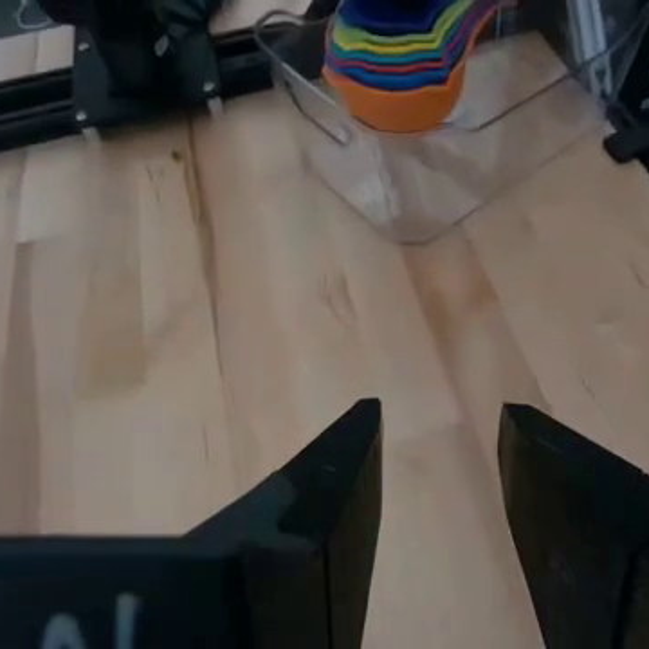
Prompt: From the camera's perspective on the wrist, up or down to point at the basket at x=446, y=172?
Response: up

Prompt: Teleop check — nudging the hand 0.2 m forward, would it still be short of the basket at x=446, y=172?
Response: yes

